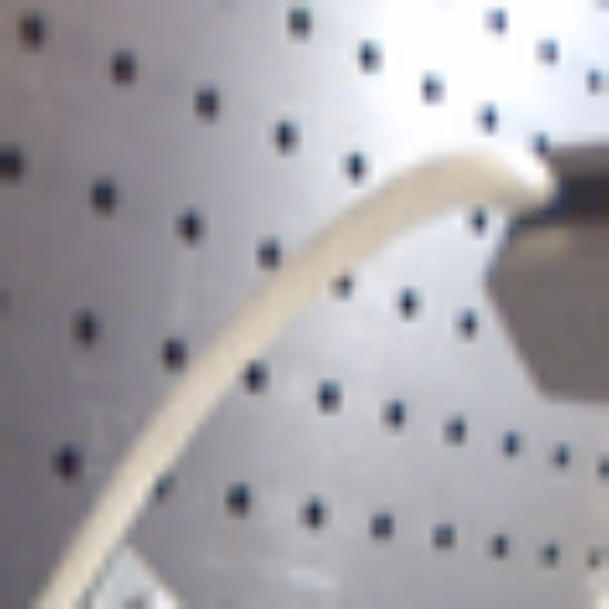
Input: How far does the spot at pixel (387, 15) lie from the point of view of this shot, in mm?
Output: ~313 mm
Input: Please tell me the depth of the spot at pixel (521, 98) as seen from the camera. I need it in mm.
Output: ~346 mm
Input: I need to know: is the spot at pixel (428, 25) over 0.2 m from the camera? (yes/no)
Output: yes
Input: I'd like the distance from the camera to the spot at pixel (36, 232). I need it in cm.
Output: ~25.0 cm
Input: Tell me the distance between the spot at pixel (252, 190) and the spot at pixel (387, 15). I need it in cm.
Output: ~6.2 cm
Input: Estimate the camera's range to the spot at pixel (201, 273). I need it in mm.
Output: ~277 mm
